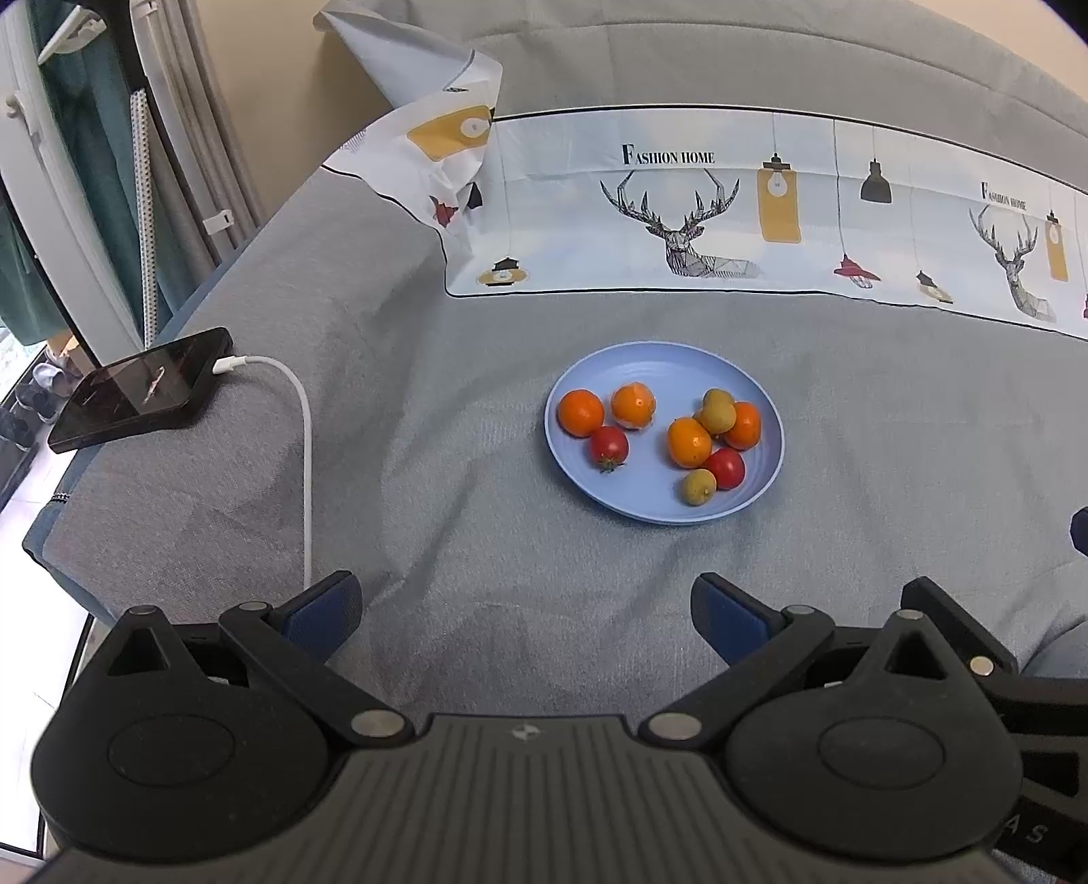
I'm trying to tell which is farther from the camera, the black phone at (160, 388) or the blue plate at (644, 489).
blue plate
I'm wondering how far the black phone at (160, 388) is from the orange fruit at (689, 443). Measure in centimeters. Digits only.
36.7
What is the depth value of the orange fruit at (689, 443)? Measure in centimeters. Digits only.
37.0
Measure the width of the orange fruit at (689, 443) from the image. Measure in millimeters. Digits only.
38
